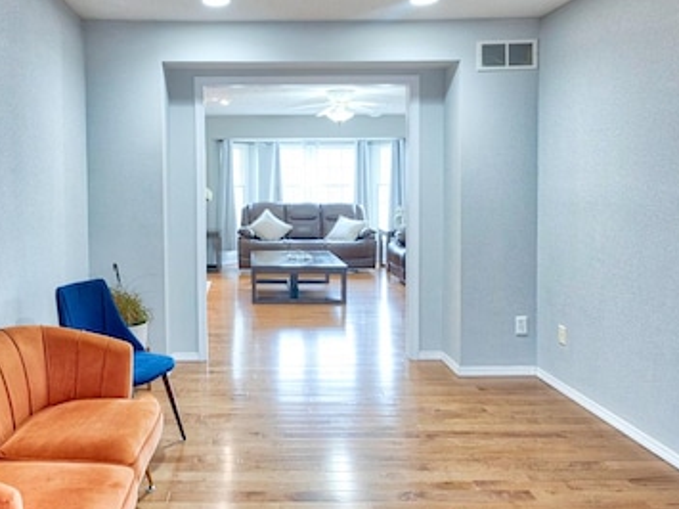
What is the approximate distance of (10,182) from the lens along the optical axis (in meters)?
2.19

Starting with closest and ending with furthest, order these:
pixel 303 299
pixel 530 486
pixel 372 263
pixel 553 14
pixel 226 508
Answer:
1. pixel 226 508
2. pixel 530 486
3. pixel 553 14
4. pixel 303 299
5. pixel 372 263

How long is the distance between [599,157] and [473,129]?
822mm

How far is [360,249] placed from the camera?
814cm

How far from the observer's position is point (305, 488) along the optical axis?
2470 millimetres

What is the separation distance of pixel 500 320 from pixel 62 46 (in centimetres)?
348

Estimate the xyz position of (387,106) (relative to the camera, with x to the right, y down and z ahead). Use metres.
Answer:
(0.66, -2.27, 8.08)

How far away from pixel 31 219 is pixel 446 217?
294cm

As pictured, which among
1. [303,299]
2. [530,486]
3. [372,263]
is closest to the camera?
[530,486]

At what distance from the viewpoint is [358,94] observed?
698 cm

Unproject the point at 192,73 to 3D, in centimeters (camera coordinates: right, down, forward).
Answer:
(-112, -137, 372)

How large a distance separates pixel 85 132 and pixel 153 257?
1.00 m

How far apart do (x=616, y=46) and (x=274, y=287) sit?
15.8 feet

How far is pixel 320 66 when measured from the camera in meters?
3.75

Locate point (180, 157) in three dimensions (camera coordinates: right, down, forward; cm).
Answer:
(-121, -74, 379)

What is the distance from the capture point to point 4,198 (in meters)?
2.13

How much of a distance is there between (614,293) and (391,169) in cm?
651

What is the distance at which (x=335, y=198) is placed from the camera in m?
9.55

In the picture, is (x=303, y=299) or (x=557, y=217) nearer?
(x=557, y=217)

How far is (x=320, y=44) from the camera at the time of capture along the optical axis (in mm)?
3615

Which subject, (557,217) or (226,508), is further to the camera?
(557,217)

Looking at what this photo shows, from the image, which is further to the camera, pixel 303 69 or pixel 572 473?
pixel 303 69

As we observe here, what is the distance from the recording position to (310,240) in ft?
27.5
